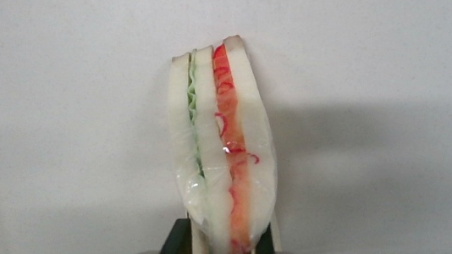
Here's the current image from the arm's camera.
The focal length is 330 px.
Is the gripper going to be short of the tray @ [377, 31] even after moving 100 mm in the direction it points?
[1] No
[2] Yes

1

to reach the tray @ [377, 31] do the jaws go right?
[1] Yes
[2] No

1

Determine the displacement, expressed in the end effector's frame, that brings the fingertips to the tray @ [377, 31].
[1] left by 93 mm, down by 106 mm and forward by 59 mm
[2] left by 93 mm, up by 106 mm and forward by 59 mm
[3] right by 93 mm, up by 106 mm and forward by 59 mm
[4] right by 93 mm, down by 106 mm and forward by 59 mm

3

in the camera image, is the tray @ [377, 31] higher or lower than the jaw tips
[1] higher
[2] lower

1

